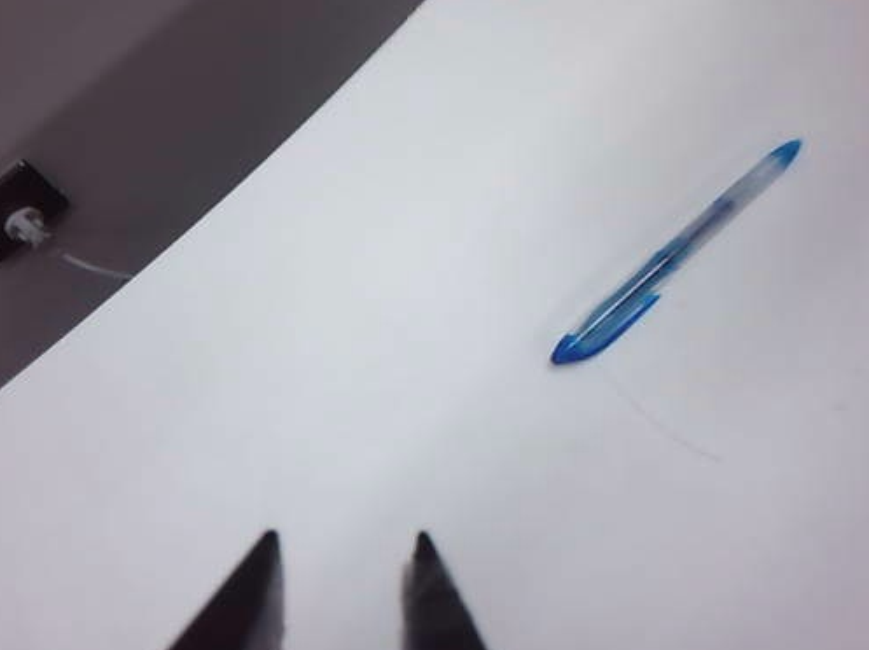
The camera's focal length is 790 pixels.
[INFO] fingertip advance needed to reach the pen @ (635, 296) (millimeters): 220
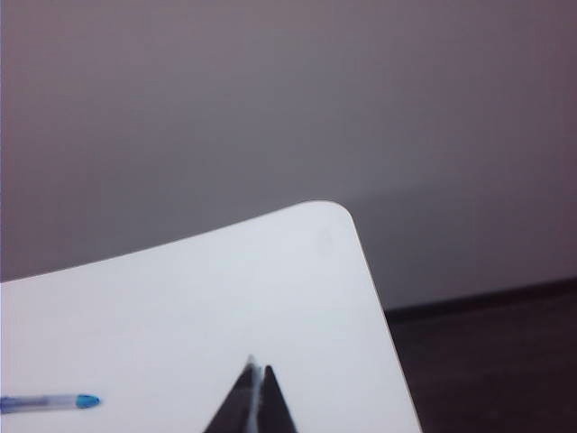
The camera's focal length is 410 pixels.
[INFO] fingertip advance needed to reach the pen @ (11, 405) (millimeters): 151
